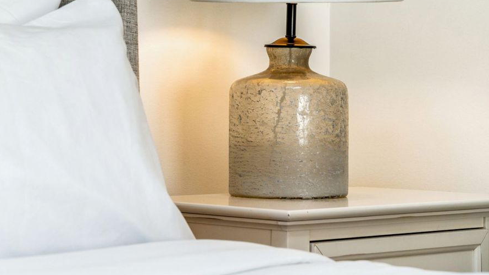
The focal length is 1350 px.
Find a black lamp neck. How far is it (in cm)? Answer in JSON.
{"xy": [290, 32], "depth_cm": 259.1}
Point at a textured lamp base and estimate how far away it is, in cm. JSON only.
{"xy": [288, 130], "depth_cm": 248.8}
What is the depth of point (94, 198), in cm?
190.3
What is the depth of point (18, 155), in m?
1.865
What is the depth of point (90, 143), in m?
1.939
